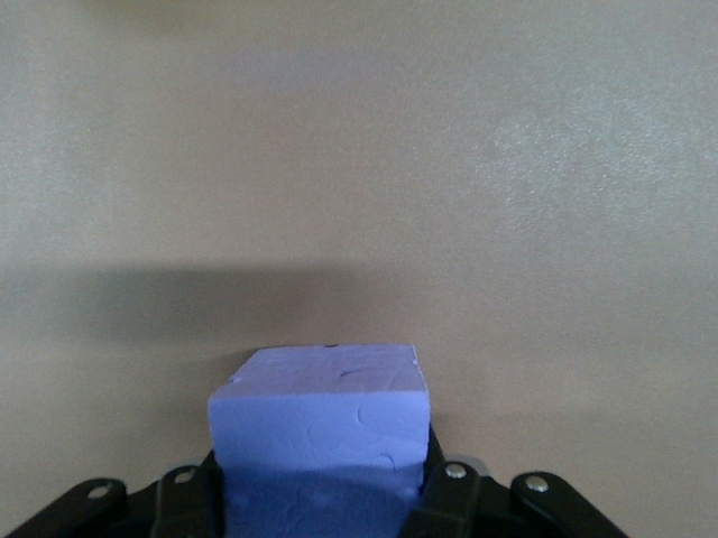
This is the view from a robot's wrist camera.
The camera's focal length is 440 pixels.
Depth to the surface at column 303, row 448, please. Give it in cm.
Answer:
Approximately 11.7 centimeters.
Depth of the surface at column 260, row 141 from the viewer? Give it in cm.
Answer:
Approximately 17.0 centimeters.
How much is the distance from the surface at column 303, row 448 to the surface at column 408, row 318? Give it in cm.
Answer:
Approximately 7.2 centimeters.
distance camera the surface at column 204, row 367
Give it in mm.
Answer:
Approximately 179 millimeters.
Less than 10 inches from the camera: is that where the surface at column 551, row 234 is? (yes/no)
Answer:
Yes.
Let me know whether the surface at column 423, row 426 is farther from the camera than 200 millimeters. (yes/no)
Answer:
No.
